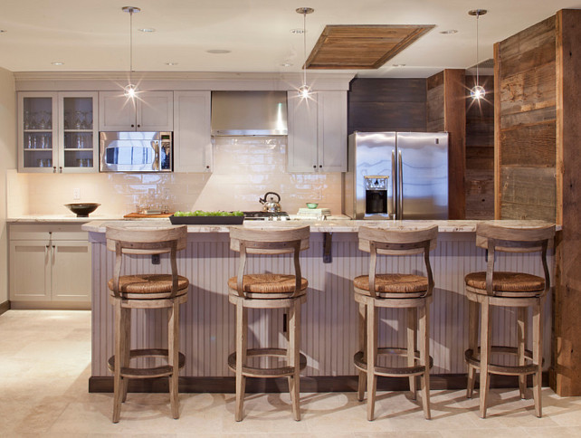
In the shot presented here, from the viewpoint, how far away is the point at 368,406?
3680mm

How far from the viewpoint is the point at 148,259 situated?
13.4 feet

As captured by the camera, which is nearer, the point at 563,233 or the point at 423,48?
the point at 563,233

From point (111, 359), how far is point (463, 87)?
4.33 m

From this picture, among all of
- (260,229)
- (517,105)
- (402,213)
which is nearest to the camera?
(260,229)

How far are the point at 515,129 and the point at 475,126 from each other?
194 cm

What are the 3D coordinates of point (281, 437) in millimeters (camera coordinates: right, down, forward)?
(-45, 1145, 3434)

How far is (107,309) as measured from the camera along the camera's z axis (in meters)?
4.10

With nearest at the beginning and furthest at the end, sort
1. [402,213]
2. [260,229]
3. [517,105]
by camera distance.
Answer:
[260,229] → [517,105] → [402,213]

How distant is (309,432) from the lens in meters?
3.52

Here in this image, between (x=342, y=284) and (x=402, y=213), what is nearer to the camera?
(x=342, y=284)

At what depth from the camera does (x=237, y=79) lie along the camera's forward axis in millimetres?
6668

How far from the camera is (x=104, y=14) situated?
4289 mm

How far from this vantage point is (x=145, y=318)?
407 centimetres

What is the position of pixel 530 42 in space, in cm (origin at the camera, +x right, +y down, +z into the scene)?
(165, -121, 450)

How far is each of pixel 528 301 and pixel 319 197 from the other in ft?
12.0

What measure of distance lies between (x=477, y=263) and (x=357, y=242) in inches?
30.7

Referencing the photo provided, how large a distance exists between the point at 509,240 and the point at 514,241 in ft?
0.21

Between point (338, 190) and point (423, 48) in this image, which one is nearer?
point (423, 48)

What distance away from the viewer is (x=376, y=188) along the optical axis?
20.5 feet

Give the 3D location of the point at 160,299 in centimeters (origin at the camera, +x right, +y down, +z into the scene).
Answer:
(-71, 44, 357)

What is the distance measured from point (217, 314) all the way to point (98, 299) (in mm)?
751

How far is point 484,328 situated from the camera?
3.73 meters
